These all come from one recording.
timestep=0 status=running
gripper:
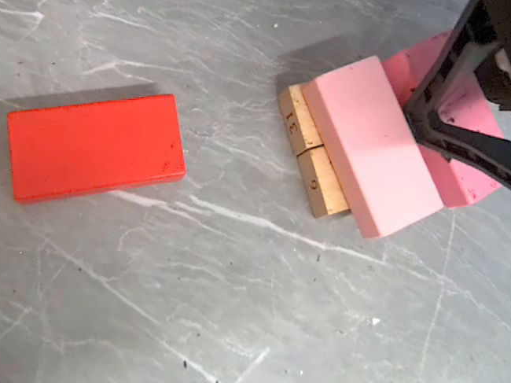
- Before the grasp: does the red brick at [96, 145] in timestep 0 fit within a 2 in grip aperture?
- Yep.
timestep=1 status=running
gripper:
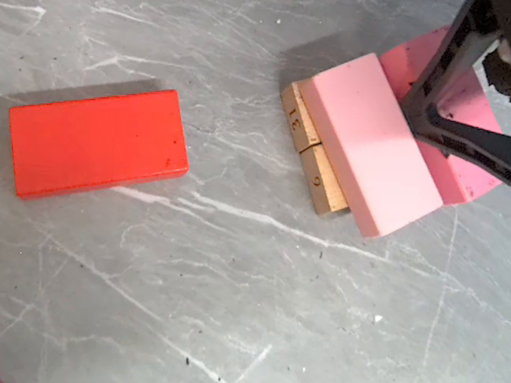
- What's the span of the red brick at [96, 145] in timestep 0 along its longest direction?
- 2.3 in.
